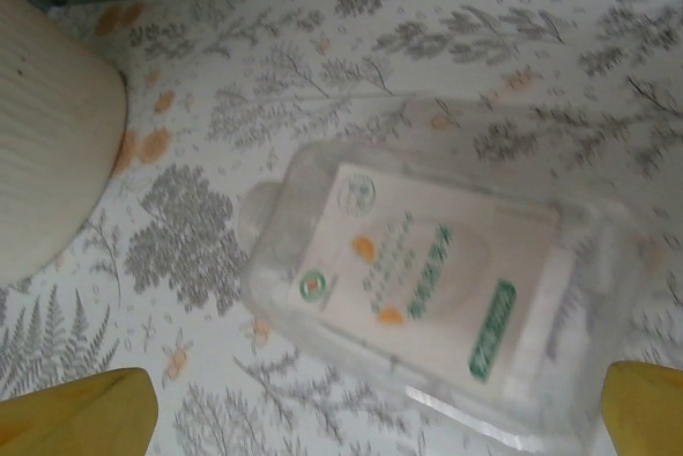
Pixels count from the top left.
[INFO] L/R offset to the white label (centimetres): right 1.5
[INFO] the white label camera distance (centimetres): 15.4
